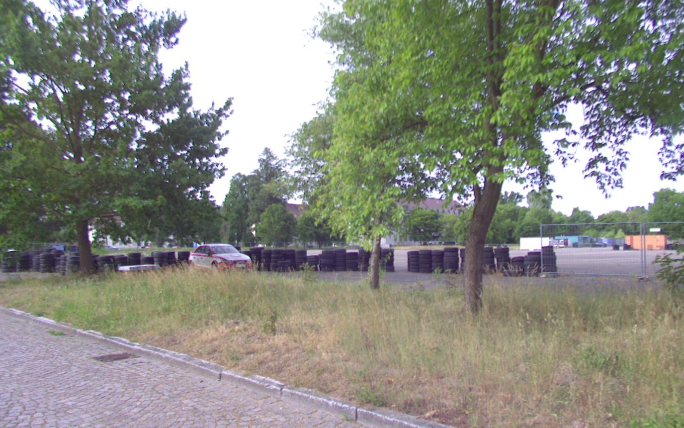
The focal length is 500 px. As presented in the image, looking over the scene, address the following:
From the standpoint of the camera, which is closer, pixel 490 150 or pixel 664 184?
pixel 490 150

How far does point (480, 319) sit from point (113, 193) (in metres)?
15.4

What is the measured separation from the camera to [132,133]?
16.0 meters

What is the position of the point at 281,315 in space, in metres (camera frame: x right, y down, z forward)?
(-1.05, 1.72, 8.60)

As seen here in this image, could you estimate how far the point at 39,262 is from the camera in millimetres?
27224

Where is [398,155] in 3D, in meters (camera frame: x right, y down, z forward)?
(0.71, -0.71, 6.26)

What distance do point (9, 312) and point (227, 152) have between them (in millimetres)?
9324

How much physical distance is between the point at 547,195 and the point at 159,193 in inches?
519

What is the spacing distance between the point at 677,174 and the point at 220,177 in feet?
46.8

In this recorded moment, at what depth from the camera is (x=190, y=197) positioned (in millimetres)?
18515

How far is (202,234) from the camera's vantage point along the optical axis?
2084cm

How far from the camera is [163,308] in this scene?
31.5 feet

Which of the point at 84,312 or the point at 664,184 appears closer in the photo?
the point at 664,184

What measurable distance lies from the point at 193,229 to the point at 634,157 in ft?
55.6

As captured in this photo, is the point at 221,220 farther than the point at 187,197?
Yes

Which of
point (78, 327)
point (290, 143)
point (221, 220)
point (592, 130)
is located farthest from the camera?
point (221, 220)

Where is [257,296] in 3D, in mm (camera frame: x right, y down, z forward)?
(-1692, 1623, 9947)

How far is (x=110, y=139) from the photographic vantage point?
19.6m

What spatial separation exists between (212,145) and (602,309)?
50.1 feet

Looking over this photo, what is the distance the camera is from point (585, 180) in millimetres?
8572

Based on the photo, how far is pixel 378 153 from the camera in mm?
6275

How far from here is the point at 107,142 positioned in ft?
65.1

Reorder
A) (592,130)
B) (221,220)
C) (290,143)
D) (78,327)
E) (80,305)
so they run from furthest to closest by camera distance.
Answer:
(221,220) → (290,143) → (80,305) → (78,327) → (592,130)
